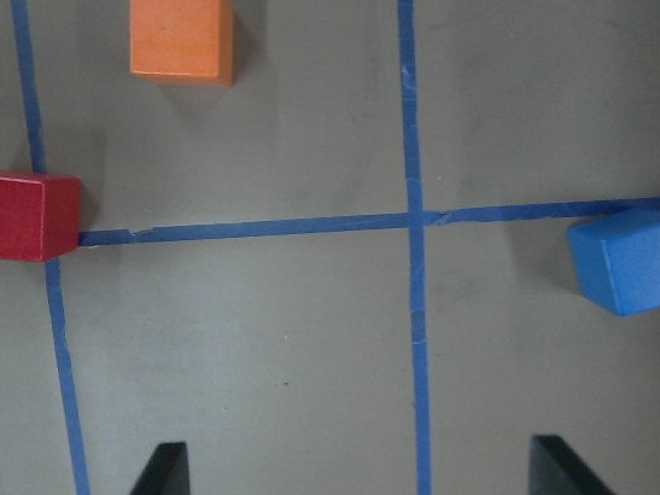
Operator: If the frame were rotated by one half-turn, where would the red block @ column 19, row 215 sit relative to the blue block @ column 634, row 261, right or left?
[A] right
[B] left
Robot: A
Operator: Would tapping the red block @ column 19, row 215 from the right move it closer to the middle of the image?
[A] yes
[B] no
Robot: B
